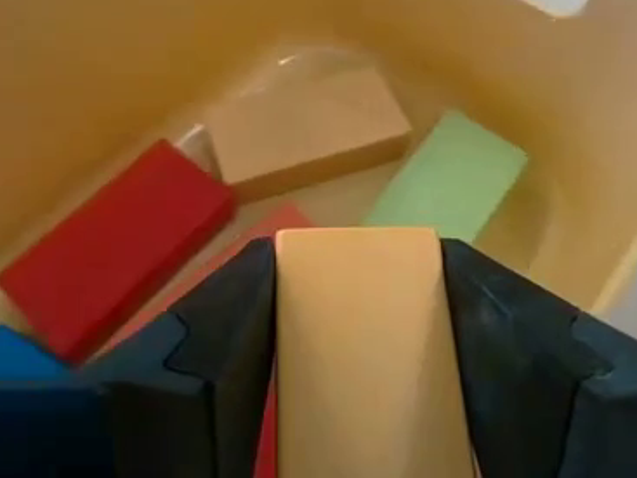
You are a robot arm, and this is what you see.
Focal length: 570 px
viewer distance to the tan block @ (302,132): 17.0 centimeters.
